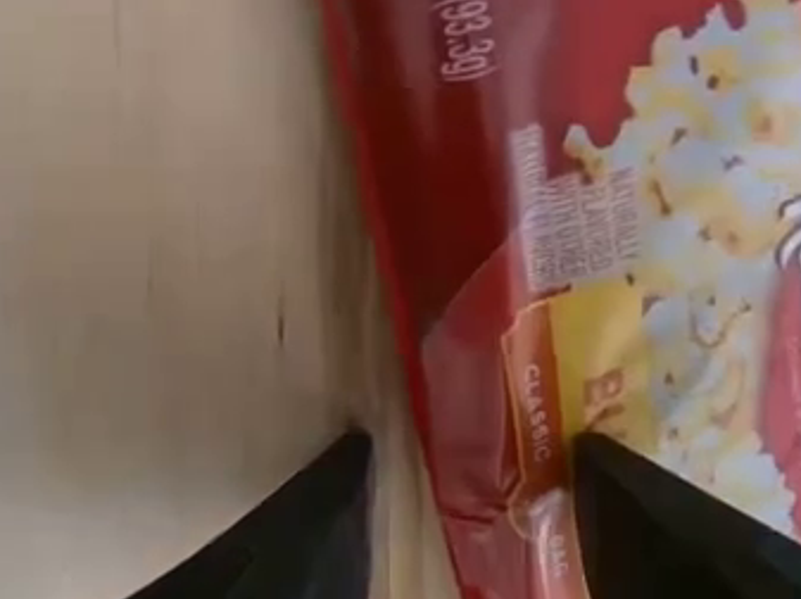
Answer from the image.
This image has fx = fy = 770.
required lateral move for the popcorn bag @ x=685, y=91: right
